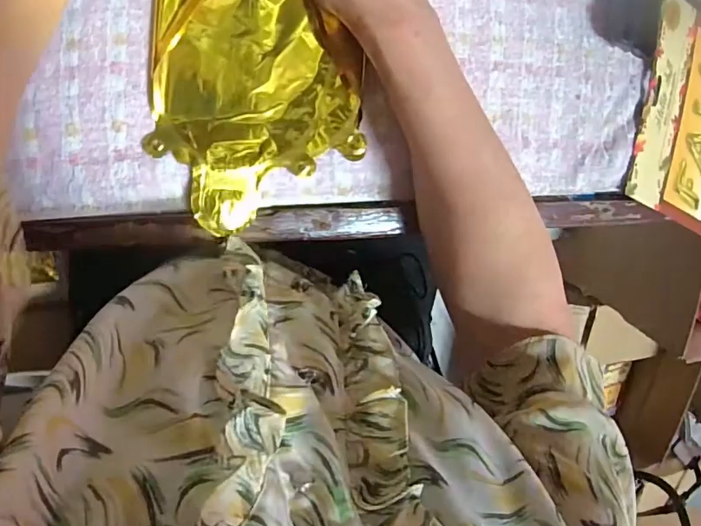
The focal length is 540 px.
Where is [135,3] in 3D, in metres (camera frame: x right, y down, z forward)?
(-0.125, -0.161, 0.281)

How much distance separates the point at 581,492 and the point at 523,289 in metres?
0.12

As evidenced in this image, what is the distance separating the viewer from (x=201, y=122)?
31.1 cm

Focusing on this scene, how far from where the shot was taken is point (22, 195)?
0.29 m

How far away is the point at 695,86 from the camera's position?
0.41 m

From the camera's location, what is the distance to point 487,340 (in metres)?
0.33

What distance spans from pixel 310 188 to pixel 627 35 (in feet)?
1.00

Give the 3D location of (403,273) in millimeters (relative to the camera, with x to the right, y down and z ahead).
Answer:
(47, 10, 474)

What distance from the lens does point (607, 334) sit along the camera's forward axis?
1.07m

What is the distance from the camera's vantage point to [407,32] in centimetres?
28.7

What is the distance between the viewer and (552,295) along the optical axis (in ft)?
1.05

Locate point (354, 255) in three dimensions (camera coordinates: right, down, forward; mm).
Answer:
(3, -7, 472)

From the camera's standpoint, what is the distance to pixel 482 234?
311 mm

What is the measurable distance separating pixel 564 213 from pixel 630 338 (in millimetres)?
849

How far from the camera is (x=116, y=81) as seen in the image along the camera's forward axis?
11.49 inches
